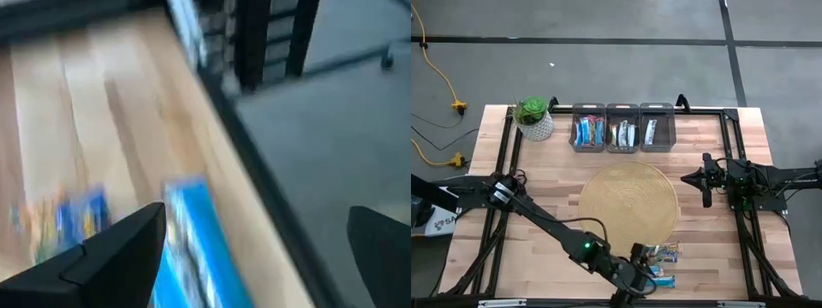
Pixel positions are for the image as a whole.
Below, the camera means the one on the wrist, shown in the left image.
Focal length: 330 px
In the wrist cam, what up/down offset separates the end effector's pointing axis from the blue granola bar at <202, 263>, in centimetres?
down by 9
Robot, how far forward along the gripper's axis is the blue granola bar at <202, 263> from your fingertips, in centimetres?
10
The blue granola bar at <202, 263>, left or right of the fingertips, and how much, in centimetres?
left by 3
